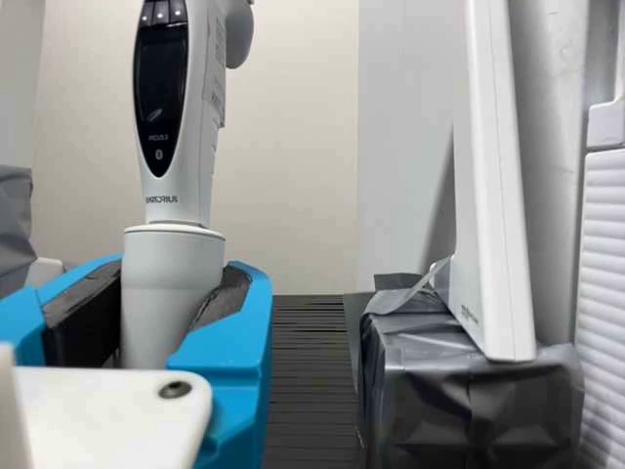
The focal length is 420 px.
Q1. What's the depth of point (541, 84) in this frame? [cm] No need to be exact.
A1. about 23 cm

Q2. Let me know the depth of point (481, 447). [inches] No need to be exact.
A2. about 8 in

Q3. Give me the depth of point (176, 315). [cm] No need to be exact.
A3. about 11 cm

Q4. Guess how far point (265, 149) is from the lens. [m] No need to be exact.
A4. about 0.83 m

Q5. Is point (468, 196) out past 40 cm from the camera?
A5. nope

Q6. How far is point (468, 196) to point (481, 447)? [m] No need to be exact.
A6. about 0.12 m

